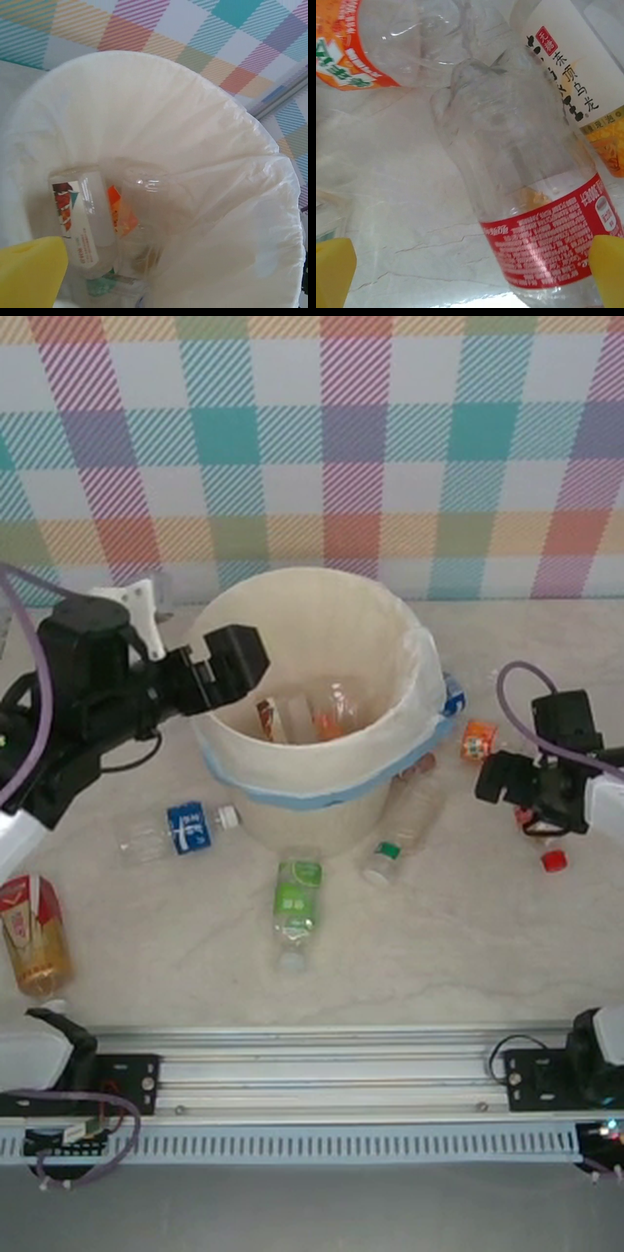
Measured against the claw, the white bottle at (75, 215) lies left.
The forward offset of the white bottle at (75, 215) from the gripper's fingertips along the gripper's axis is 18.3cm.
The side-to-side move that centers the gripper on the bin at (258, 192) is 8.0cm to the right.
